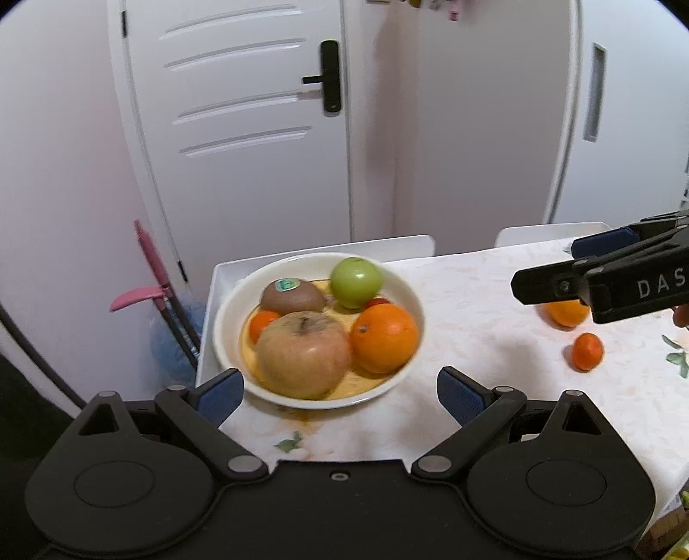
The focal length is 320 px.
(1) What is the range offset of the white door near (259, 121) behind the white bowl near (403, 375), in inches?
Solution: 29.3
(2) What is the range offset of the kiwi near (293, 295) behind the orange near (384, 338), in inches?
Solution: 2.3
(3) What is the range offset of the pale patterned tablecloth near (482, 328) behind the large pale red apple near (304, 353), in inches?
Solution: 3.9
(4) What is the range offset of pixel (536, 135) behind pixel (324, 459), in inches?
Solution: 9.3
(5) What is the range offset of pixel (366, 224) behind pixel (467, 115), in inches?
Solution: 27.4
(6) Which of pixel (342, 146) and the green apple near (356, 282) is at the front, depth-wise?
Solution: green apple near (356, 282)
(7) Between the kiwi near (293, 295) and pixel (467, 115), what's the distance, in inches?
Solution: 26.5
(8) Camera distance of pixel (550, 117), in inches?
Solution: 15.9
